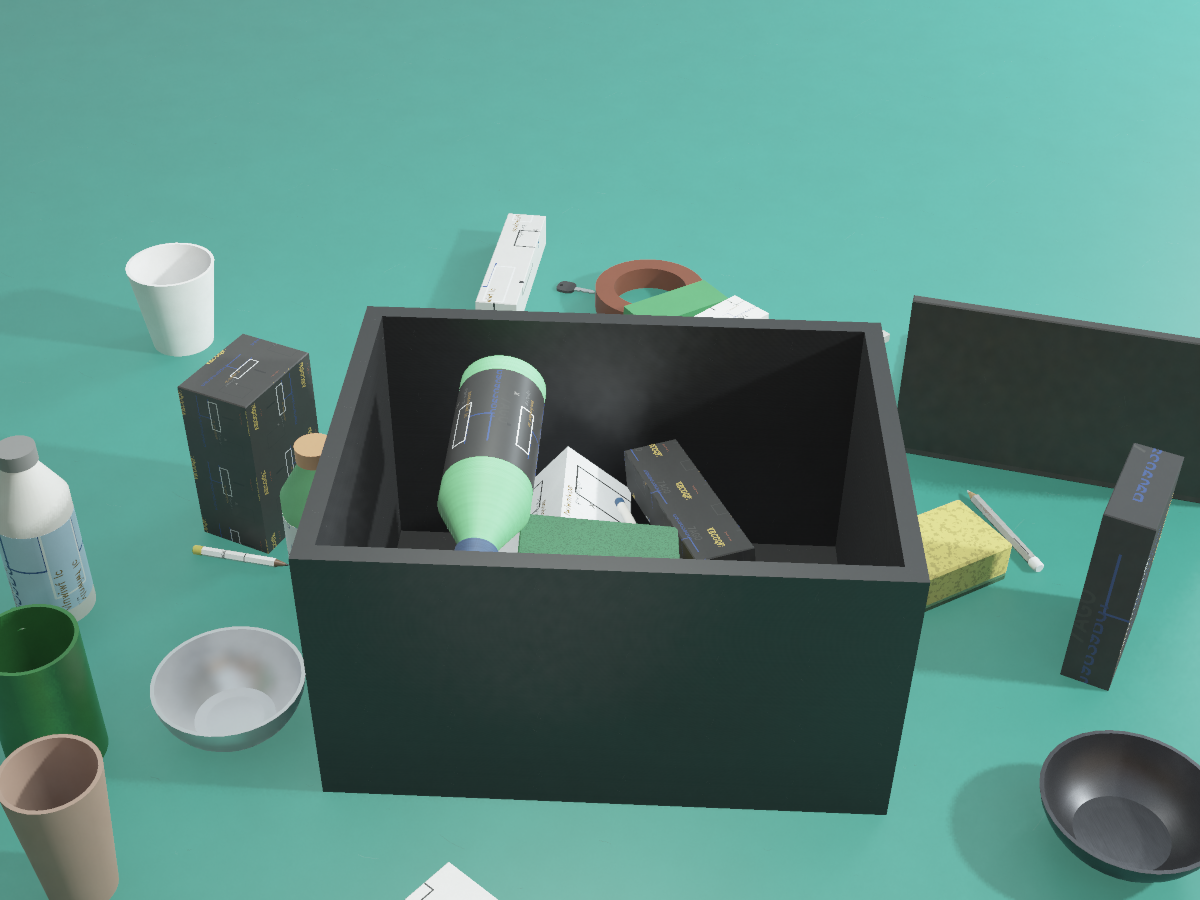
The real-world distance between the pencil at x=1006, y=532 and the bowl at x=228, y=688 is approximately 2.2 ft.
The distance from the camera to the bottle at x=40, y=533 is 3.8 ft.
The pencil at x=1006, y=532 is at a depth of 4.3 ft.
The camera is separated from the bowl at x=228, y=688 by 3.8 ft.
Along the camera's viewing axis, the cup at x=178, y=305 is 4.9 ft out.
